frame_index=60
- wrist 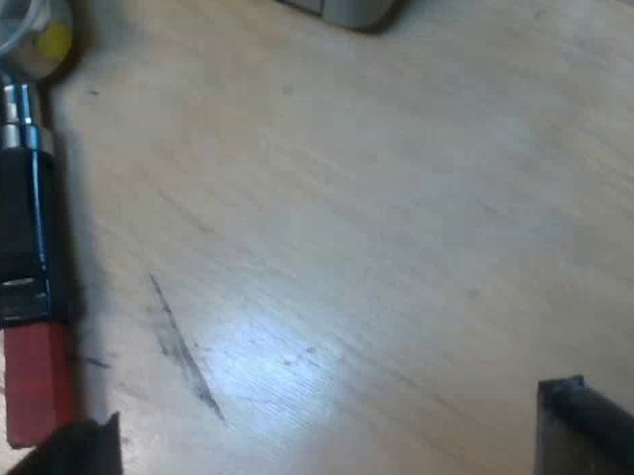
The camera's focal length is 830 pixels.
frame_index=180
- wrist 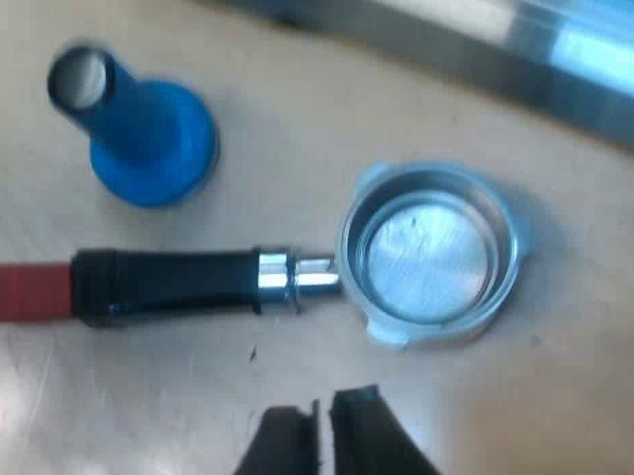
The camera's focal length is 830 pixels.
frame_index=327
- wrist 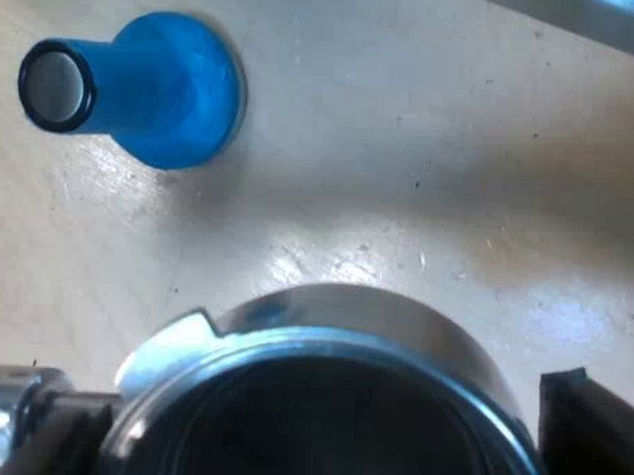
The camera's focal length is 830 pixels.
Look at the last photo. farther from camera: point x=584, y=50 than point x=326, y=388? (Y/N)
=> Y
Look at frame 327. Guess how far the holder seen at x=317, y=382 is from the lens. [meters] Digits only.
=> 0.122
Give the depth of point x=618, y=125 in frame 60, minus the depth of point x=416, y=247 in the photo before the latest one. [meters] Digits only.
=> 0.051
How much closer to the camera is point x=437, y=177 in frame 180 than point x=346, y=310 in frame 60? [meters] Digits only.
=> 0.061
